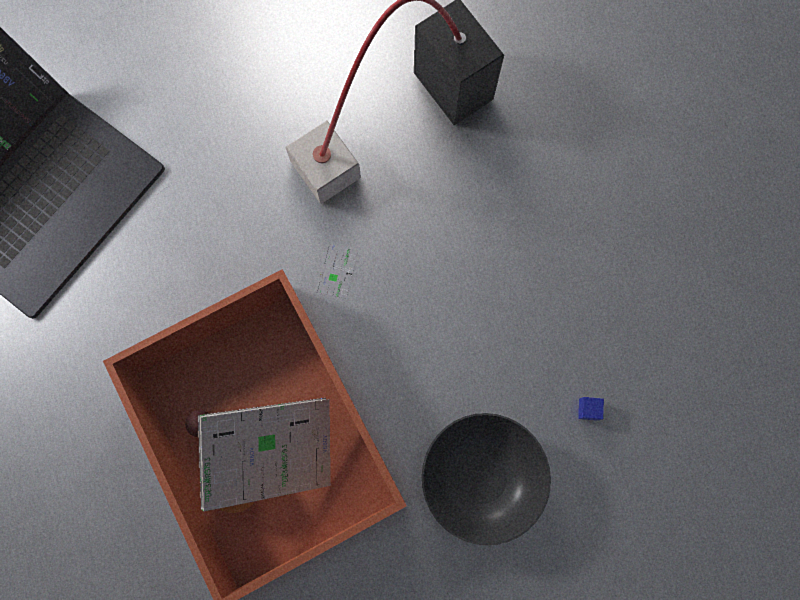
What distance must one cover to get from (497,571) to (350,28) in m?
0.96

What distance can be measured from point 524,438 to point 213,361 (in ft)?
1.69

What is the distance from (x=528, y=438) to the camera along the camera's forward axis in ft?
4.19

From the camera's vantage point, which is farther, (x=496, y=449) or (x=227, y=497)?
(x=496, y=449)

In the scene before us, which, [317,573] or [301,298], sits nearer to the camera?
[317,573]

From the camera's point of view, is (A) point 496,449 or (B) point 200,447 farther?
(A) point 496,449

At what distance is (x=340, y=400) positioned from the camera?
1339 mm

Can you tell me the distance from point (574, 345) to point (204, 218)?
658 millimetres

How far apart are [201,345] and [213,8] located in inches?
24.25

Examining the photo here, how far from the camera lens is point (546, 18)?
4.883 ft

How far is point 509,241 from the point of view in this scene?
1399mm

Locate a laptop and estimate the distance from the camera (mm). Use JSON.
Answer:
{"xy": [57, 181], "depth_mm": 1409}

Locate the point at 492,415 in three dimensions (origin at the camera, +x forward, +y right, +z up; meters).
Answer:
(1.267, 0.142, -0.177)

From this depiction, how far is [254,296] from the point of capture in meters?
1.28

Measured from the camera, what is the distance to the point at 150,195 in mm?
1417

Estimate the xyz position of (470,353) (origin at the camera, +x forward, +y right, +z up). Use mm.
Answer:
(1358, 116, -88)

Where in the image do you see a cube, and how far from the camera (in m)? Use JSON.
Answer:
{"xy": [591, 408], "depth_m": 1.307}

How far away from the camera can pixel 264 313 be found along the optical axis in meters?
1.37

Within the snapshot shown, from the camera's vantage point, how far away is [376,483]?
1.31 m
